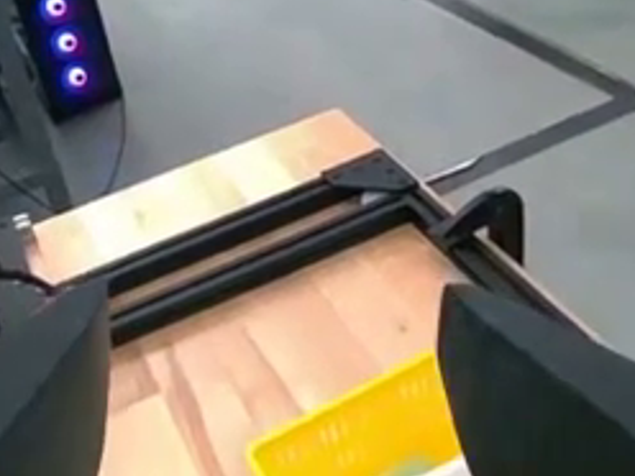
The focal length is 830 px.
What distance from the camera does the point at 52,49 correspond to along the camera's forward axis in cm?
234.2

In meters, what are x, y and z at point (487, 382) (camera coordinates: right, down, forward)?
(0.018, 0.016, 0.096)

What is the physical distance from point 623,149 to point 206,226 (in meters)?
1.62

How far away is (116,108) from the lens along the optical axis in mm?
2485

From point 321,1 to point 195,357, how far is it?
248.1cm

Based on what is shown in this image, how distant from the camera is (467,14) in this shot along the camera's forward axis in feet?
8.86

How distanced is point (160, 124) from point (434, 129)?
78.2 centimetres

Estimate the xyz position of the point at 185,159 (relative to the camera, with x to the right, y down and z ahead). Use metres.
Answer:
(-0.363, -0.213, 2.226)

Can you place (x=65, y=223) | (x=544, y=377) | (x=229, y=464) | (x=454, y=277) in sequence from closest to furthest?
(x=544, y=377) < (x=229, y=464) < (x=454, y=277) < (x=65, y=223)

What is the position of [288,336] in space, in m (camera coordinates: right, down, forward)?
(-0.024, 0.071, 0.612)

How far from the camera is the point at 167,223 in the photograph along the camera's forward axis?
0.71m

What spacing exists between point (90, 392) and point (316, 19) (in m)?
2.82

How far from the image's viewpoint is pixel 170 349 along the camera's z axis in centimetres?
61.6

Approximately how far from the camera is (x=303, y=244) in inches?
26.03

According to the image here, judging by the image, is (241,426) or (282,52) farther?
(282,52)

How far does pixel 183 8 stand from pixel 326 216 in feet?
8.21

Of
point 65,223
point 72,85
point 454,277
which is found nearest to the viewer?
point 454,277

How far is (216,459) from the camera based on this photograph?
54.0 cm

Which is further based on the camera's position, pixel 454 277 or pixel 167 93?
pixel 167 93

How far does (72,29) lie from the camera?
233.8cm

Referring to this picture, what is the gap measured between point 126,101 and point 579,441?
2559mm

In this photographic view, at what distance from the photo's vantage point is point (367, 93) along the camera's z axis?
7.877 feet

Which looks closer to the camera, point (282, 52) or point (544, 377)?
point (544, 377)
